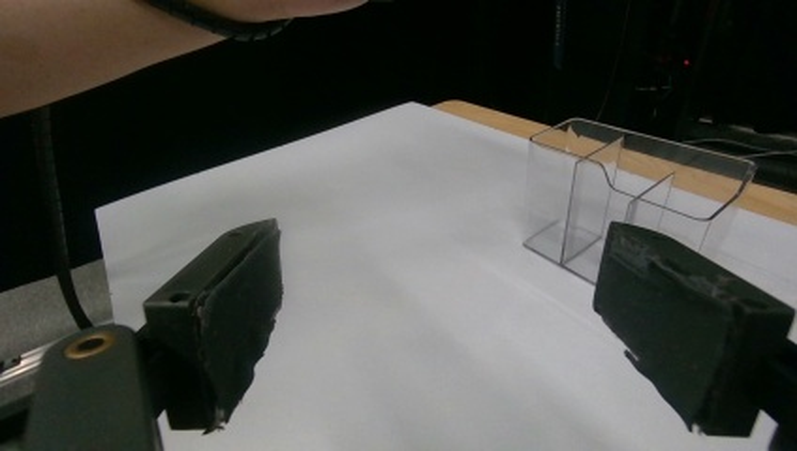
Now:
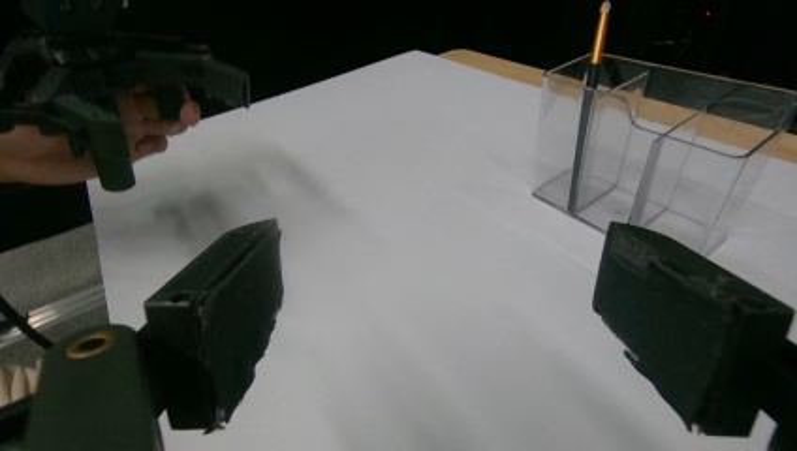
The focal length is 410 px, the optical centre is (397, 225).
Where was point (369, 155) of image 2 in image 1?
[369, 205]
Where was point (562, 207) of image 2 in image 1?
[551, 257]
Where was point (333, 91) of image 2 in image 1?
[335, 141]
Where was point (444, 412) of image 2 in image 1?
out of view
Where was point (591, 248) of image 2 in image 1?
[578, 298]
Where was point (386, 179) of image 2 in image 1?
[386, 229]
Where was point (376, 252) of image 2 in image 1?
[377, 301]
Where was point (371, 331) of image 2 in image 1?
[373, 379]
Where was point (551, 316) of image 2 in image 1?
[542, 364]
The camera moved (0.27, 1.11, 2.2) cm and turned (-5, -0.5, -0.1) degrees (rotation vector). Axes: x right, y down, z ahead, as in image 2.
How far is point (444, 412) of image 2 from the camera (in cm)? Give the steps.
In image 1: out of view, so can't triangulate
Depth ≈ 21.0 cm
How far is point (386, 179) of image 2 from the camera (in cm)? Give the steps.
In image 1: (386, 229)
Lens distortion: small
With the camera's turn undone = (386, 229) rotated by (5, 0.5, 0.1) degrees = (390, 193)
Disparity in y = 193 - 179 = 14 px
Pixels from centre = 193 - 225 = -32 px
Depth = (focal length × move down - pixels from centre × move ahead) / disparity = (410 × 1.11 - (-32) × 2.2) / 14 = (455.1 - (-70.4)) / 14 = 525.5 / 14 = 37.5 cm
